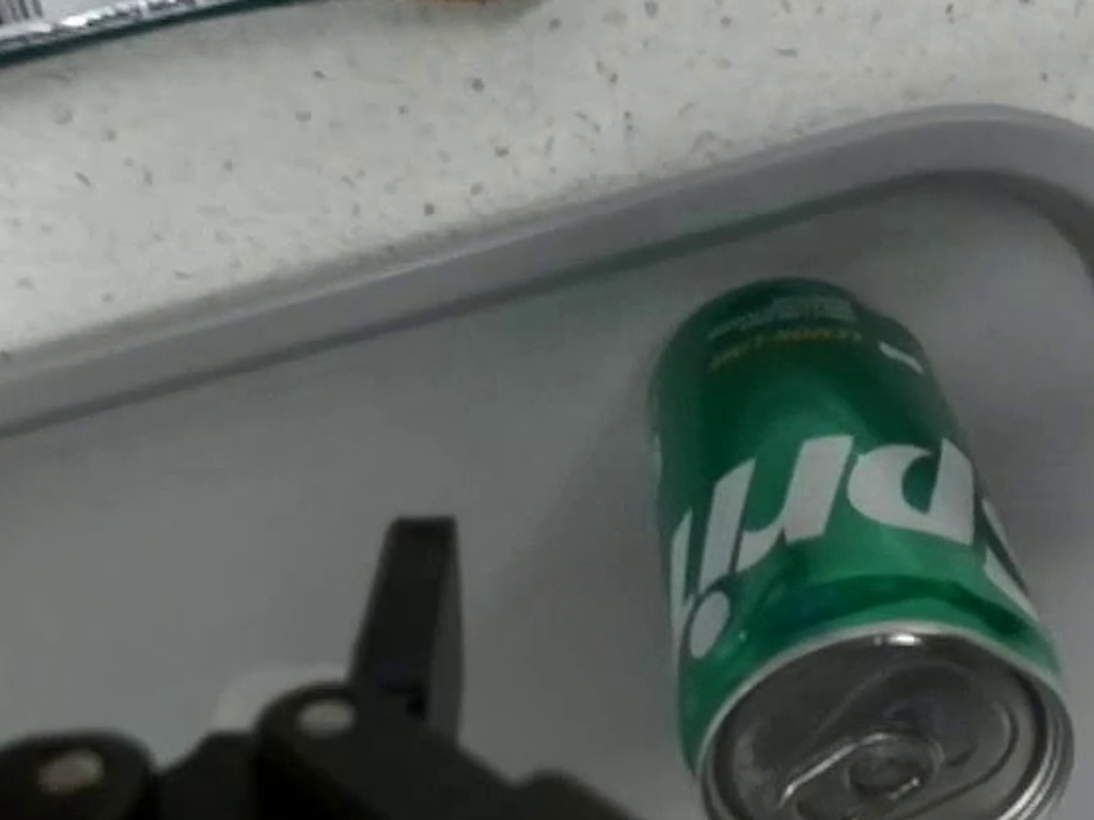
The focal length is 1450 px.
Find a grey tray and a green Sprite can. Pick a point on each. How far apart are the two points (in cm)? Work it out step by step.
Grey tray: at (149, 500), depth ≈ 30.8 cm
Green Sprite can: at (833, 581), depth ≈ 20.3 cm
Offset across the image ≈ 12.7 cm
Depth offset = 30.8 − 20.3 = 10.5 cm
Straight-line distance = √(offset across the image² + depth offset²) = √(12.7² + 10.5²) = 16.5 cm
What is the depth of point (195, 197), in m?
0.275
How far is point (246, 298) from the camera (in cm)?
28.5
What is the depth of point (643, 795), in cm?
35.5
